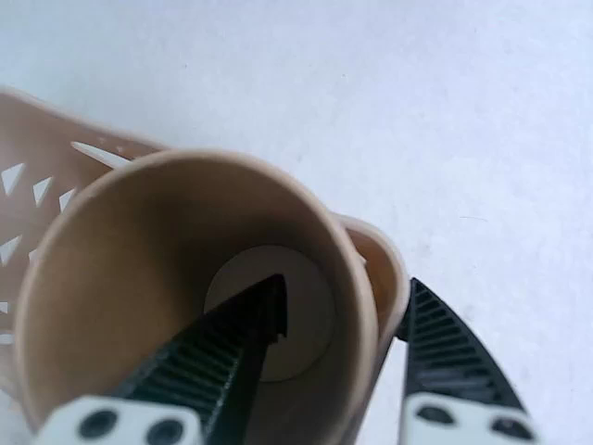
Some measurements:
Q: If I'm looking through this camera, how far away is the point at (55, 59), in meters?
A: 0.291 m
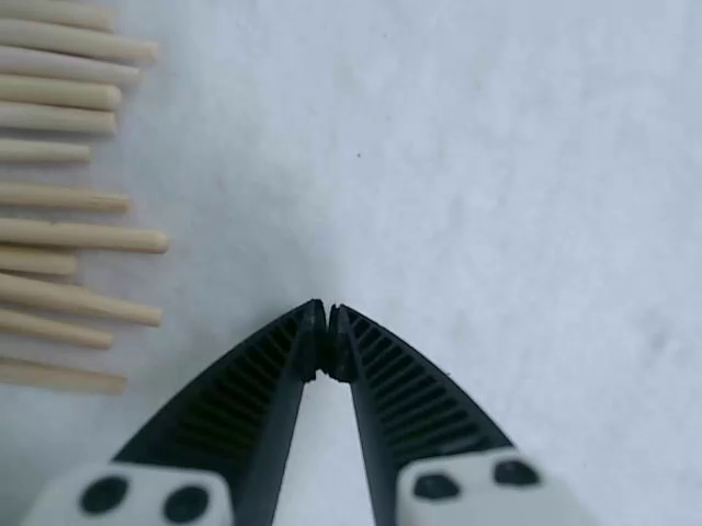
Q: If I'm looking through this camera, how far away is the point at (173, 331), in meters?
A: 0.139 m
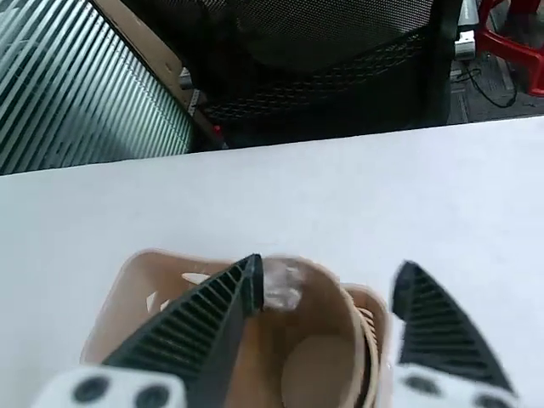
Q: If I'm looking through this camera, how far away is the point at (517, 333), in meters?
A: 0.284 m
